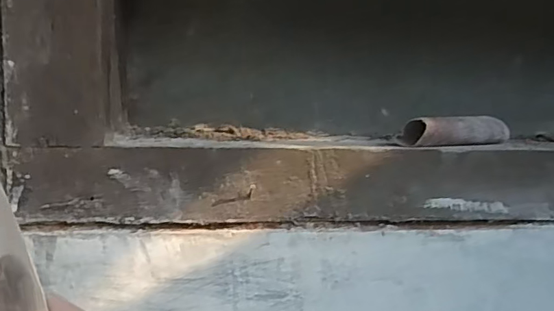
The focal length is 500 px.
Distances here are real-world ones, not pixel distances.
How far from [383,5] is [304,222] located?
189 millimetres

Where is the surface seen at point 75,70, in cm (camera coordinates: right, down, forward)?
(-11.8, -5.0, 28.8)

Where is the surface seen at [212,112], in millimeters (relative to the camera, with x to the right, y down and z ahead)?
(-52, -35, 397)

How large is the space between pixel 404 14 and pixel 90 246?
0.938 feet

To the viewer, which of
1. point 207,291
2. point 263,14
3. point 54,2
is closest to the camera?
point 54,2

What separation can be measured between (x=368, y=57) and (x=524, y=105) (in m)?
0.154

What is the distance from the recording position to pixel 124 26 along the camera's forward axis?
0.374 metres

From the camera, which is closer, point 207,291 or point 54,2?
point 54,2

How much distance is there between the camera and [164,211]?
30.5cm

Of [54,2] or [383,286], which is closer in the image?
[54,2]

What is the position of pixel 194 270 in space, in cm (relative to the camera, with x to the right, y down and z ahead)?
(-5.1, 7.2, 30.7)

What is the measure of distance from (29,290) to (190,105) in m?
0.195

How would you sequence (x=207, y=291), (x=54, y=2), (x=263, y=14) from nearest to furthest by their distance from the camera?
(x=54, y=2), (x=207, y=291), (x=263, y=14)

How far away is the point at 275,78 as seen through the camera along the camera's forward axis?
40.0 cm

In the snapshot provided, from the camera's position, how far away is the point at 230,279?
0.310 metres

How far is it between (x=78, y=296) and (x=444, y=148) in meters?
0.249

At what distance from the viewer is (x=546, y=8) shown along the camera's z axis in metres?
0.377

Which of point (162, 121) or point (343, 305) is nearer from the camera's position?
point (343, 305)

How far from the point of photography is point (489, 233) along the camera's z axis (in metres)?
0.324

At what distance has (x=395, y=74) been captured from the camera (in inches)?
16.05

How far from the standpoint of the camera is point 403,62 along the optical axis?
15.88 inches

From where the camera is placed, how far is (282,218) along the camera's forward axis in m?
0.313

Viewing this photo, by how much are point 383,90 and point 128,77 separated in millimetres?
205
